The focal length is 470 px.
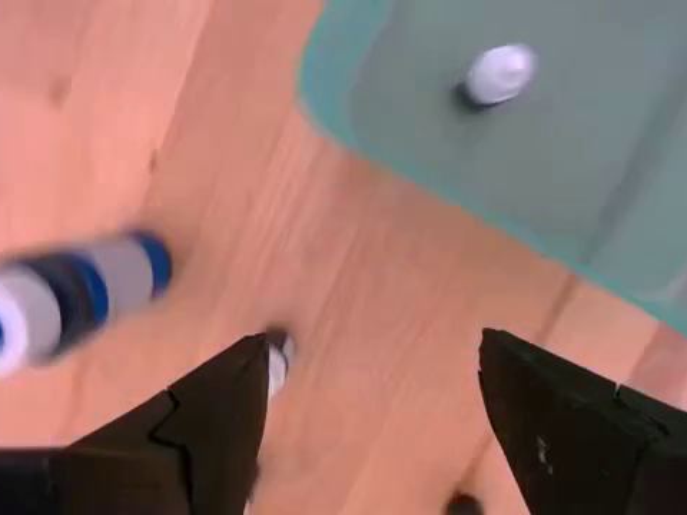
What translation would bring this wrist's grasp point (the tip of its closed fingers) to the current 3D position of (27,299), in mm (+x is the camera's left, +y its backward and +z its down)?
(99, -23, -8)

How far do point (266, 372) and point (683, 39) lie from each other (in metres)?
0.22

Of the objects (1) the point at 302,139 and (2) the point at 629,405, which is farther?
(1) the point at 302,139

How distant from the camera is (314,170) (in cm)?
20.5

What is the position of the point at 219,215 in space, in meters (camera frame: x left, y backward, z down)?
(0.056, -0.210, -0.019)

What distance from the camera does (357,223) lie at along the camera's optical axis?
0.686 ft

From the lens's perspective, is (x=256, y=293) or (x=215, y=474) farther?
(x=256, y=293)

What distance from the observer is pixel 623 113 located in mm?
200

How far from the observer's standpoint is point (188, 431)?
61 millimetres

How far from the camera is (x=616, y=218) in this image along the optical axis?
0.683ft

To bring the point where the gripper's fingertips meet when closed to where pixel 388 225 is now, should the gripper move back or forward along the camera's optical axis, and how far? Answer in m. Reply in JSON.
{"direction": "forward", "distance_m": 0.099}

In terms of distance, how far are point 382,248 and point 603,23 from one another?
0.13 meters

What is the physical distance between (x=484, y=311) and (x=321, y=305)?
0.07 m

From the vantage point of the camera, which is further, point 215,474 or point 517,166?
point 517,166

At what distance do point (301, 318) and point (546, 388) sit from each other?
148mm

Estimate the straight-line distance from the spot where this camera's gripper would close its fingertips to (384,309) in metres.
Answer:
0.11

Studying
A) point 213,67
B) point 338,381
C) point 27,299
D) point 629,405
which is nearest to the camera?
point 629,405

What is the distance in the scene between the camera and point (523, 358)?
0.288ft

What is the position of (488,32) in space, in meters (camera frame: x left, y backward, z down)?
(-0.060, -0.195, -0.094)

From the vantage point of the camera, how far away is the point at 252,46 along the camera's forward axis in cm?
19.6

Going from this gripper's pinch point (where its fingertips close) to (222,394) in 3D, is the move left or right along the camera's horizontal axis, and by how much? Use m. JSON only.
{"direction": "left", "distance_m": 0.025}

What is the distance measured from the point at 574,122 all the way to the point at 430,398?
0.14 metres

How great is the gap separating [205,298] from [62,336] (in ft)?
0.25

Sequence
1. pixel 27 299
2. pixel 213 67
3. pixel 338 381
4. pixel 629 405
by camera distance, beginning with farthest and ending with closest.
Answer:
1. pixel 338 381
2. pixel 213 67
3. pixel 27 299
4. pixel 629 405

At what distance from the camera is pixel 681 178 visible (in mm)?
204

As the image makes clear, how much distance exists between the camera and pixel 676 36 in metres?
0.19

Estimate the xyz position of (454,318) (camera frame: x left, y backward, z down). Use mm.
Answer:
(-51, -215, 28)
